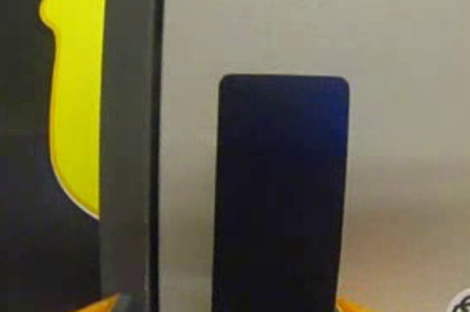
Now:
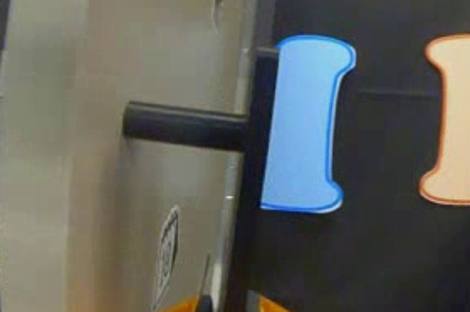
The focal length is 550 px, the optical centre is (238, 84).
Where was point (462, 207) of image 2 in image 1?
out of view
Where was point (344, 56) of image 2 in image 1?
out of view
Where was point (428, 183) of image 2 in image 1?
out of view
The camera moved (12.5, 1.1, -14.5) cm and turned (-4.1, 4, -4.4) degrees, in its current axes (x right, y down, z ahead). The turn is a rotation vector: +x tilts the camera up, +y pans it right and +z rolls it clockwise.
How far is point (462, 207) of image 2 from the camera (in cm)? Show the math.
Match in image 1: out of view, so can't triangulate
Estimated depth ≈ 75.6 cm
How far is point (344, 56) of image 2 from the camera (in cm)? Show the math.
Match in image 1: out of view, so can't triangulate
Estimated depth ≈ 78.0 cm
